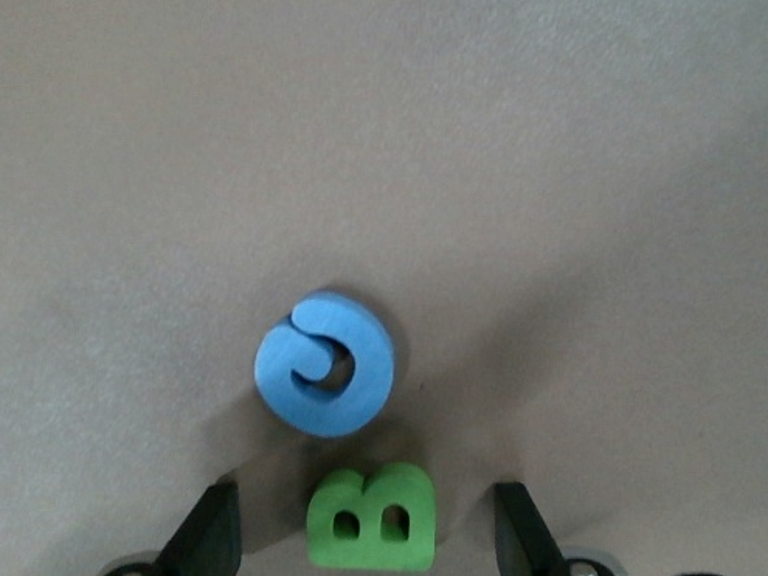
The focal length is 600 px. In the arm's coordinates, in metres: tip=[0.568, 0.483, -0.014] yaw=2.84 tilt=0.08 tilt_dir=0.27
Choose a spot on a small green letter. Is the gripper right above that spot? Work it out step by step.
Small green letter: at (376, 522)
Going straight down, the gripper lands at: (365, 506)
Error right in the picture ≈ 0.005 m
Error up in the picture ≈ 0.008 m (measured in the arm's xy plane; from this camera angle, the point appears below the landing spot)
Picture right, in the arm's axes = (cos(yaw), sin(yaw)) = (cos(2.84), sin(2.84)) = (-0.955, 0.297)
Picture up, in the arm's axes = (-sin(yaw), cos(yaw)) = (-0.297, -0.955)
Move = error right × picture right + error up × picture up = 0.005 × (-0.955, 0.297) + 0.008 × (-0.297, -0.955) = (-0.007, -0.006) m
New position = tip + move = (0.568, 0.483) + (-0.007, -0.006) = (0.561, 0.477) m
Distance to move = √((-0.007)² + (-0.006)²) = 0.009 m
Lined up (within 0.02 m)? 0.009 < 0.02, so yes
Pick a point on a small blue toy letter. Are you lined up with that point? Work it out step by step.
Small blue toy letter: at (297, 354)
Going straight down, the gripper lands at: (365, 506)
Error right in the picture ≈ -0.012 m
Error up in the picture ≈ 0.049 m
Picture right, in the arm's axes = (cos(yaw), sin(yaw)) = (cos(2.84), sin(2.84)) = (-0.955, 0.297)
Picture up, in the arm's axes = (-sin(yaw), cos(yaw)) = (-0.297, -0.955)
Move = error right × picture right + error up × picture up = -0.012 × (-0.955, 0.297) + 0.049 × (-0.297, -0.955) = (-0.003, -0.050) m
New position = tip + move = (0.568, 0.483) + (-0.003, -0.050) = (0.565, 0.433) m
Distance to move = √((-0.003)² + (-0.050)²) = 0.050 m
Lined up (within 0.02 m)? 0.050 ≥ 0.02, so no
